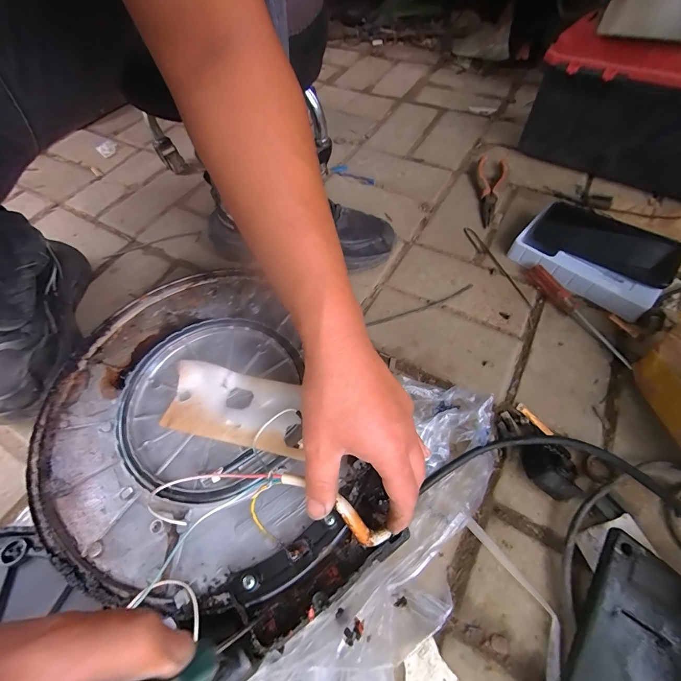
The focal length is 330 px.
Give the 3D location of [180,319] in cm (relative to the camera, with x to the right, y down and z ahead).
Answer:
(-17.9, -2.4, 36.8)

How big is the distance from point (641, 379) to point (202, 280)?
1.670 ft

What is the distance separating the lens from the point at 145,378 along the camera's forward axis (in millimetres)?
334

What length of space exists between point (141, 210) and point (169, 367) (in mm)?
387

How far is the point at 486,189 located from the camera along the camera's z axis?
1.762 ft

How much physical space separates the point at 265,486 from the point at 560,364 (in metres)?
0.362

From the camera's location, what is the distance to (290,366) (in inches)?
13.34

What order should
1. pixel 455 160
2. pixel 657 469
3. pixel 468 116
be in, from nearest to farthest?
pixel 657 469 → pixel 455 160 → pixel 468 116

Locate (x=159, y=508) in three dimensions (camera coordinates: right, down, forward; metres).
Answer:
(-0.153, 0.142, 0.276)

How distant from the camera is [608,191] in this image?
522 mm

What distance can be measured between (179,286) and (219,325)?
0.259 feet

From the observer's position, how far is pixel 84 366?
340mm

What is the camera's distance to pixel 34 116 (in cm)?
33.2

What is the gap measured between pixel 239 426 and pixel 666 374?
0.428 m

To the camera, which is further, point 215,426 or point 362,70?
point 362,70

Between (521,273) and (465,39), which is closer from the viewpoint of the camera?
(521,273)

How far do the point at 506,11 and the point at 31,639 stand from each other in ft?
4.151

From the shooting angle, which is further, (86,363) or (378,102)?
(378,102)

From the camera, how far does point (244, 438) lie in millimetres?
292

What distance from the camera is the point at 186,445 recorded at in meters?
0.304

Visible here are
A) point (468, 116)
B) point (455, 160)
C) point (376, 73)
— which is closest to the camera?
point (455, 160)

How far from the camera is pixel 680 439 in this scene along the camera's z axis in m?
0.317

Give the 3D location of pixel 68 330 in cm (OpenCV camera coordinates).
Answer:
(-34.7, -1.3, 41.9)
